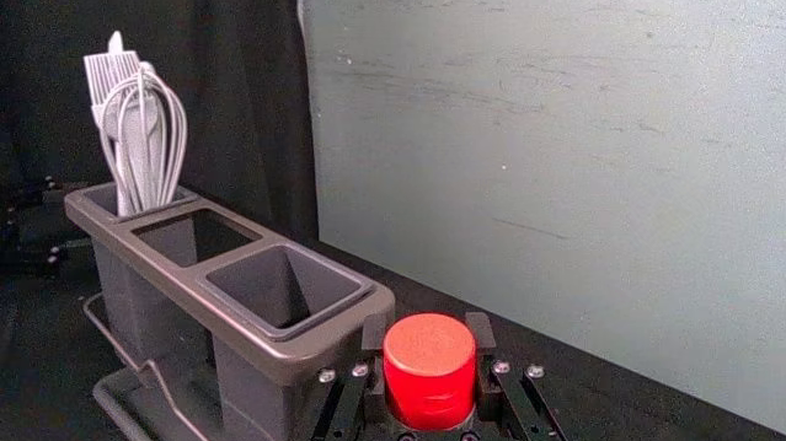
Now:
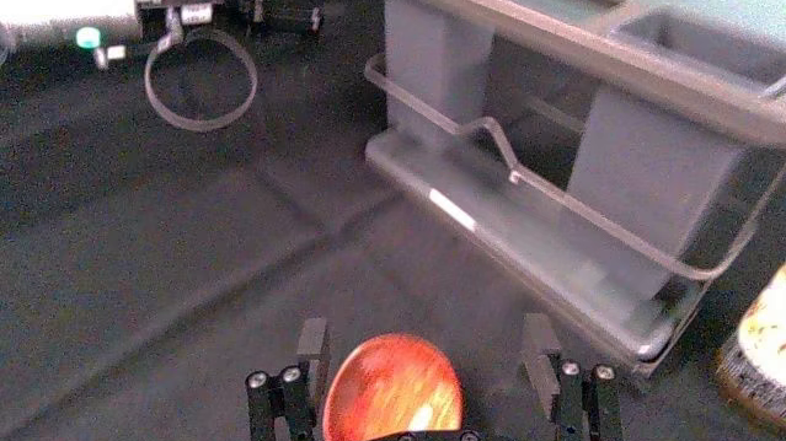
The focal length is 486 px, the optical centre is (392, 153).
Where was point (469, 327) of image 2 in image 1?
out of view
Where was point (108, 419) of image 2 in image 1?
out of view
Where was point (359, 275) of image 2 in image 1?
out of view
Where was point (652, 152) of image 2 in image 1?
[248, 389]
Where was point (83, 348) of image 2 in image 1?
out of view
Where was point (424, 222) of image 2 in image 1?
out of view
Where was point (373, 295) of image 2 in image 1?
out of view
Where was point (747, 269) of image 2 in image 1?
out of view
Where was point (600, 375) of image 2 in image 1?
on the gripper
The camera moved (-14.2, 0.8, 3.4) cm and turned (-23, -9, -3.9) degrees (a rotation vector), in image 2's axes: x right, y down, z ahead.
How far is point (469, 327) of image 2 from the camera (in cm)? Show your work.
In image 1: out of view, so can't triangulate
Estimated depth ≈ 28.0 cm
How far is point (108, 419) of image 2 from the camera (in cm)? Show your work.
In image 1: out of view, so can't triangulate
Estimated depth ≈ 24.3 cm
